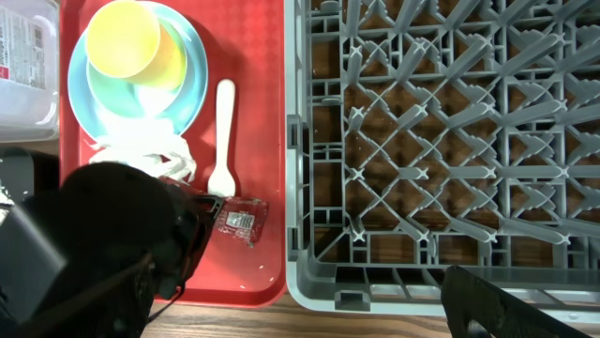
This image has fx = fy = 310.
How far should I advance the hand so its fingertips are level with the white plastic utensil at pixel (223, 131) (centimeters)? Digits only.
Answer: 27.7
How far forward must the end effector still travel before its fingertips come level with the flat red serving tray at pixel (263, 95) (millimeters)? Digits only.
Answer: 298
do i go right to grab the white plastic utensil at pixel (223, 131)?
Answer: No.
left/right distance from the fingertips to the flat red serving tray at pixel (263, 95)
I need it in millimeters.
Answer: 42 left
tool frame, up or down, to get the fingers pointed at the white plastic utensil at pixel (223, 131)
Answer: down
